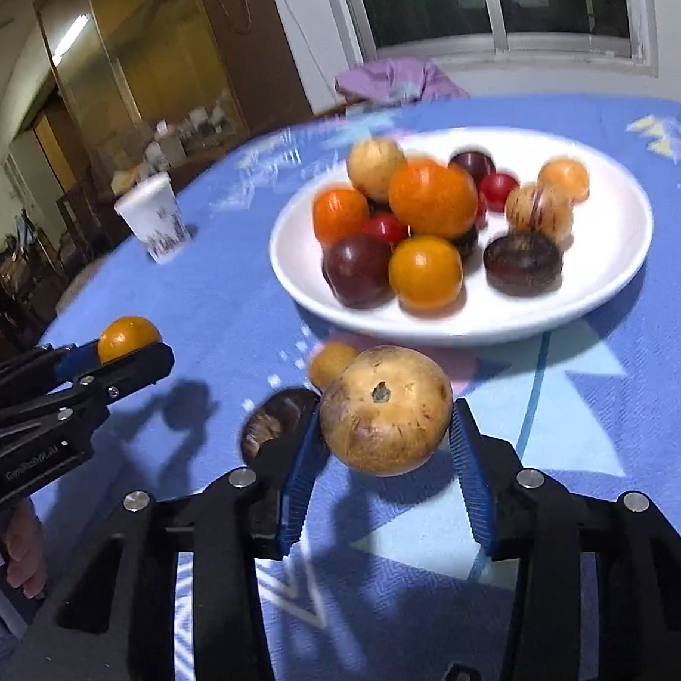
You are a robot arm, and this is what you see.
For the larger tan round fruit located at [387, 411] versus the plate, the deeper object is the plate.
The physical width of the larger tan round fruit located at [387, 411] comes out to 43 mm.
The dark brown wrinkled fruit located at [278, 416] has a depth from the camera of 157 mm.
